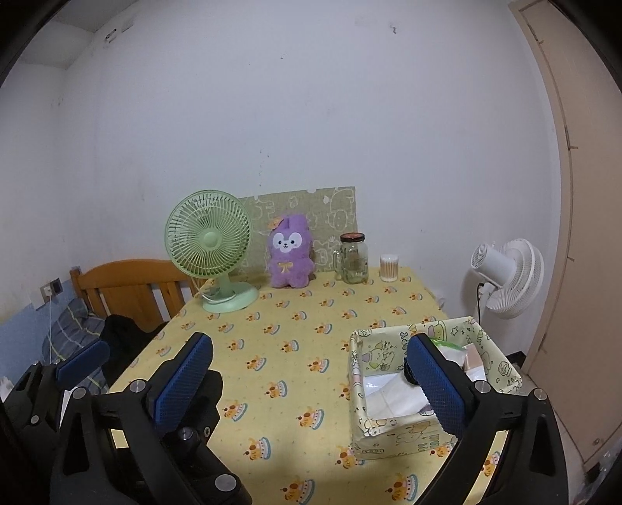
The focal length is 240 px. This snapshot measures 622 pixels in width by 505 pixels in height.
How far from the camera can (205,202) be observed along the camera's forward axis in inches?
19.88

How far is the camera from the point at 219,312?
0.627 metres

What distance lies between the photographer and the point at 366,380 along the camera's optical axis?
0.337 meters

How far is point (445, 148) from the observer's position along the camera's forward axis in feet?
2.183

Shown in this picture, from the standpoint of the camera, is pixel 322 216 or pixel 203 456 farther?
pixel 322 216

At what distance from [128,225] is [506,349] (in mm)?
2008

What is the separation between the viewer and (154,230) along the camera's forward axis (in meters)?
0.809

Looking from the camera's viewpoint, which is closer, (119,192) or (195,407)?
(195,407)

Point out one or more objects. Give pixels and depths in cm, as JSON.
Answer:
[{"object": "patterned fabric box", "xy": [381, 353], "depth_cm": 32.7}]

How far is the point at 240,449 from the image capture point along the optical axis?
0.245m

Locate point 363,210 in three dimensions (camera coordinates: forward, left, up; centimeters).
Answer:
(76.4, -17.9, 18.8)

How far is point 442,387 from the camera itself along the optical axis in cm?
7.0

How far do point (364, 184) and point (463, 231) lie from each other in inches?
16.66

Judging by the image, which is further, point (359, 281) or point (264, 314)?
point (359, 281)

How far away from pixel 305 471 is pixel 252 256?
28.01 inches

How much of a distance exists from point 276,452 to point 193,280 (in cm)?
73.4

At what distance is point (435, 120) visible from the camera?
634mm

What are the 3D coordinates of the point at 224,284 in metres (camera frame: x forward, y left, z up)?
(0.670, 0.246, -0.048)
